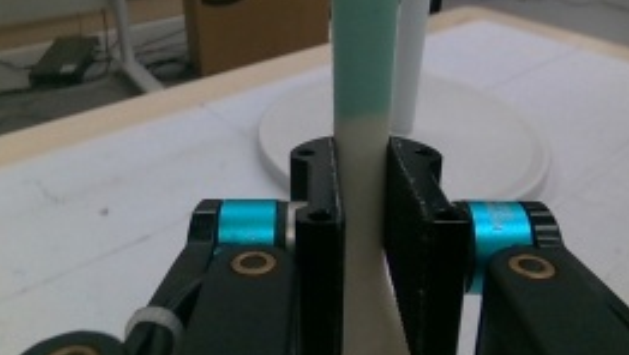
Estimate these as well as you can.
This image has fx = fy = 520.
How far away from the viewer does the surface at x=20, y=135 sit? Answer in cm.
39.2 cm or so.
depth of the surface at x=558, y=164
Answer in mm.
It's about 365 mm away.
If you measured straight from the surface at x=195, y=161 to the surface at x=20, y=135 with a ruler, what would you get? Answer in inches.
It comes to 5.9 in.
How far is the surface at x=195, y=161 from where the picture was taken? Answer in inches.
14.1 in from the camera.
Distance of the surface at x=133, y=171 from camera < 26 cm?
No
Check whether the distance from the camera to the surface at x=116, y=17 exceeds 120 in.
No
